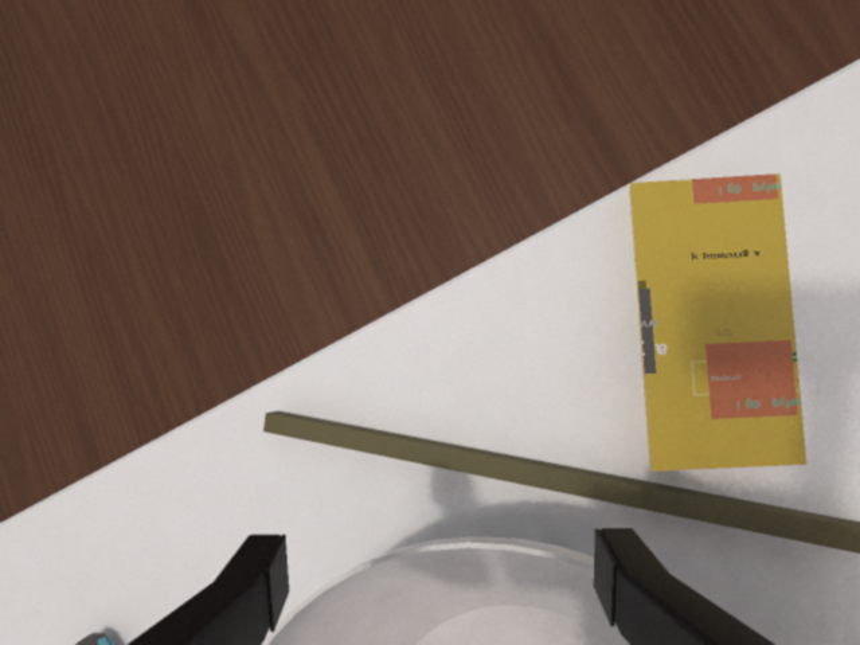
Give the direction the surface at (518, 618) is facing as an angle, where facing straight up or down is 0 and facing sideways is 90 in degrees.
0 degrees.
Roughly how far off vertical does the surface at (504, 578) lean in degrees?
48 degrees.
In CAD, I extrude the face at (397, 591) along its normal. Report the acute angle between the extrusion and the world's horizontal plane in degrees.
42 degrees.
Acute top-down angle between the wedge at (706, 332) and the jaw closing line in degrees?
88 degrees.
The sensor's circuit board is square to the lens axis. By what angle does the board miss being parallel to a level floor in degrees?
17 degrees.
